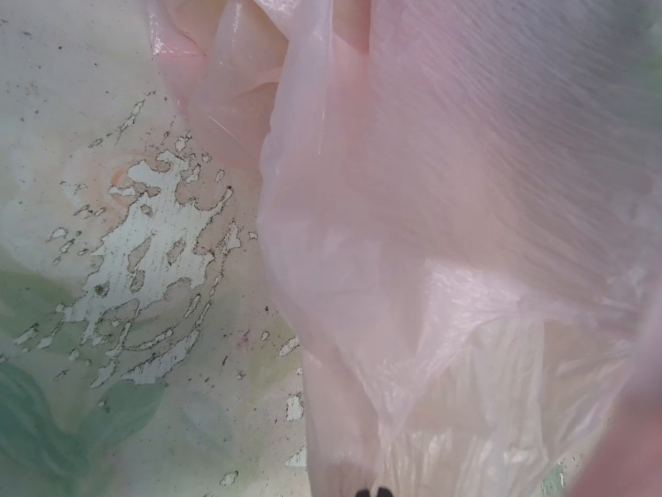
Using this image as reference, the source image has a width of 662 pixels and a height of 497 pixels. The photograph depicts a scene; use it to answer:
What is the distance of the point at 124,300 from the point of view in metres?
0.181

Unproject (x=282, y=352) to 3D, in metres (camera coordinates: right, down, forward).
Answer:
(-0.025, 0.053, 0.192)

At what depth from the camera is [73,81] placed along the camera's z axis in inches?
8.15

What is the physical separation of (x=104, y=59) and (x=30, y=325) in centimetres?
13.1

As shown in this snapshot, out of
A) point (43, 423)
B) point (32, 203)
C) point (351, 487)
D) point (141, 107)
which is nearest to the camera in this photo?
point (351, 487)

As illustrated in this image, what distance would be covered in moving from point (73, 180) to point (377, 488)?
189 millimetres

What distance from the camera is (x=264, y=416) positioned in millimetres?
181

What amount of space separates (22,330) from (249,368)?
3.71 inches

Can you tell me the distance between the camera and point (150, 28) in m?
0.227

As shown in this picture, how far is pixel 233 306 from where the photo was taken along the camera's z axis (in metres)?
0.193

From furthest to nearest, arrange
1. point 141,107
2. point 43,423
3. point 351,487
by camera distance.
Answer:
point 141,107 → point 43,423 → point 351,487

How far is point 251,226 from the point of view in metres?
0.208

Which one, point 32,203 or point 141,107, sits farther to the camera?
point 141,107

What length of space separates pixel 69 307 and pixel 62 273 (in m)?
0.015

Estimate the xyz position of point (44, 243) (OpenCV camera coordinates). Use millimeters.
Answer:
(-127, -1, 180)

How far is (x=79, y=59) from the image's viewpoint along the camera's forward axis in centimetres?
21.1

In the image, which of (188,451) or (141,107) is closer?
(188,451)

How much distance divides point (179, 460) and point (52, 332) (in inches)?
3.00

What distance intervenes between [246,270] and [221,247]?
0.057 ft

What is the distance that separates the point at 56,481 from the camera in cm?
15.3

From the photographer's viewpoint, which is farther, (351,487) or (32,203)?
(32,203)

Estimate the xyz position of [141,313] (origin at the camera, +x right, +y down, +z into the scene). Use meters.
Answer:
(-0.088, 0.030, 0.181)

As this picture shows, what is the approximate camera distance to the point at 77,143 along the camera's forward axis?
0.198 metres
